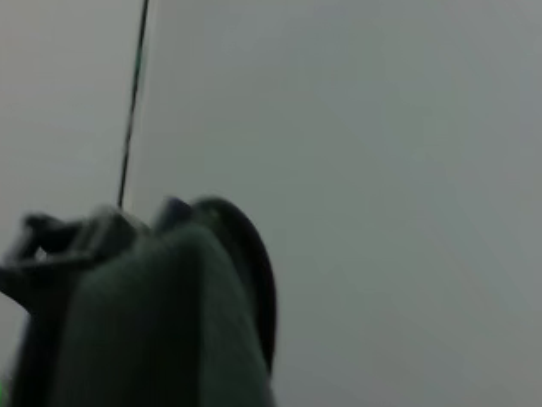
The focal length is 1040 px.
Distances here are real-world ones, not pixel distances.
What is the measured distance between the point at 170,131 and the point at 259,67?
83 mm

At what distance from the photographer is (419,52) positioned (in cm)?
81.4

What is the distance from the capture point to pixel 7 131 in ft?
2.349

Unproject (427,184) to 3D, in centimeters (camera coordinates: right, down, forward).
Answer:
(12.1, -1.5, 80.1)

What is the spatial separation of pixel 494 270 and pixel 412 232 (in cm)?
7.6

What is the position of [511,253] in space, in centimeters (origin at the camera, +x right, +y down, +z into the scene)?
(19.1, 3.9, 81.5)

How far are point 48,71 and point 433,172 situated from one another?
293 millimetres

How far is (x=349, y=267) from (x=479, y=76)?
190 mm

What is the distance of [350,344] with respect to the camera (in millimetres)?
764

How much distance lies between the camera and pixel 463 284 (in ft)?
2.622

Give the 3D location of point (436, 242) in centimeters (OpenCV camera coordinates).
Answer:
(12.8, 3.0, 79.7)

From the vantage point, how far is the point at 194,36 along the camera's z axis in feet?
2.502

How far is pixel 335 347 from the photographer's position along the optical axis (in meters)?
0.761

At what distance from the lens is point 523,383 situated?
80.3 cm

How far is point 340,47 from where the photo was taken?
79.5cm

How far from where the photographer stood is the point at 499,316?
80.5 cm

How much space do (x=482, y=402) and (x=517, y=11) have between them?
31.5 centimetres

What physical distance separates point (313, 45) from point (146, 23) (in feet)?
0.407
